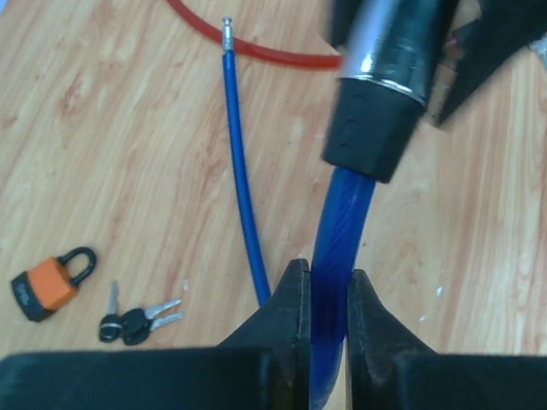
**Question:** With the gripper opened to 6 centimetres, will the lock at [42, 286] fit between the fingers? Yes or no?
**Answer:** Yes

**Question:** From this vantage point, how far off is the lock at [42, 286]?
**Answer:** That's 38.9 centimetres.

